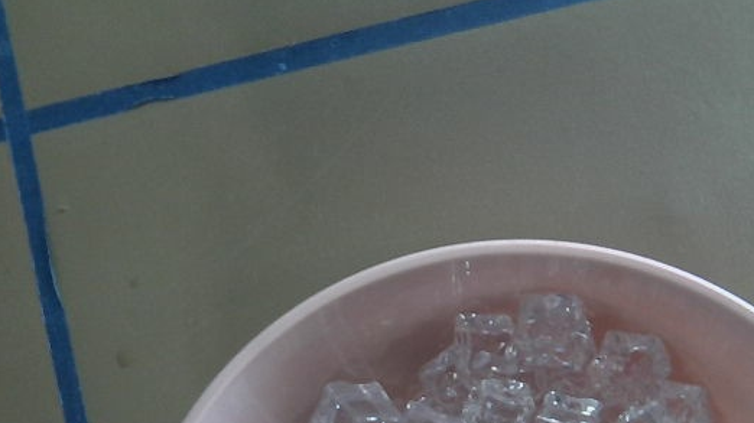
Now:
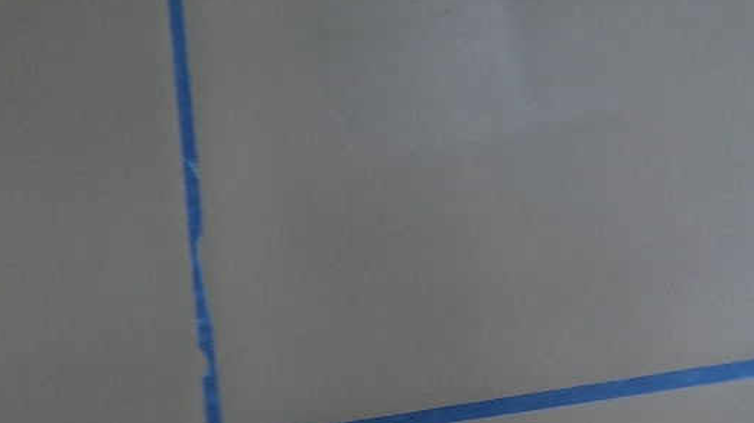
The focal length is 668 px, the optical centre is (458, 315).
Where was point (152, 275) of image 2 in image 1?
out of view
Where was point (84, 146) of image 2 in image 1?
out of view
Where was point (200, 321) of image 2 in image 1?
out of view
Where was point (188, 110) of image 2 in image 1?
out of view
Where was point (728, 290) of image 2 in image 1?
out of view
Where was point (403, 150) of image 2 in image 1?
out of view
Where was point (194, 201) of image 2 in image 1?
out of view
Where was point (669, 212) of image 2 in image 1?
out of view
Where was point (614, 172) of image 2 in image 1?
out of view
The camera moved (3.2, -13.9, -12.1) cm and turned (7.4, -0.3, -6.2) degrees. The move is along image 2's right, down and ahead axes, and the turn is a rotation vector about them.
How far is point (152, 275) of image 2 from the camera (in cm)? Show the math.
Same point in image 1: out of view, so can't triangulate
Estimated depth ~ 41.1 cm
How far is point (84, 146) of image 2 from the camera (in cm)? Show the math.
Same point in image 1: out of view, so can't triangulate
Estimated depth ~ 42.3 cm
